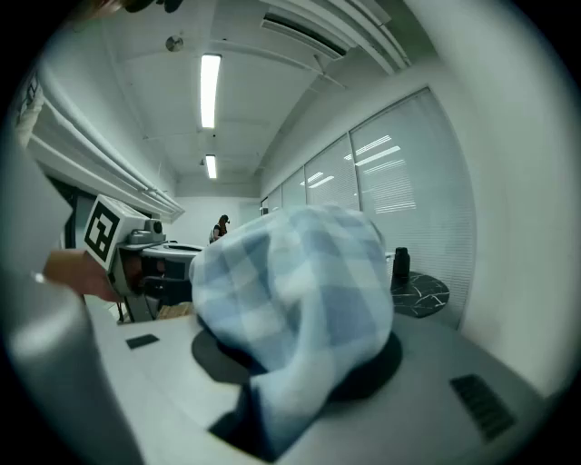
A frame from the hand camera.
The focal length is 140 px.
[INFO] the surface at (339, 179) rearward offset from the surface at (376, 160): 48 centimetres
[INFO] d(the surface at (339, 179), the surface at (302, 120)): 172 centimetres
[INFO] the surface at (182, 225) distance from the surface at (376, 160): 538 centimetres
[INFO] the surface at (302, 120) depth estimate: 233 centimetres
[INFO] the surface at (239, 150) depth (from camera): 328 centimetres
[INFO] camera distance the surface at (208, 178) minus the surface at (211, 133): 179 centimetres
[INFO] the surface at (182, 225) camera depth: 387 centimetres
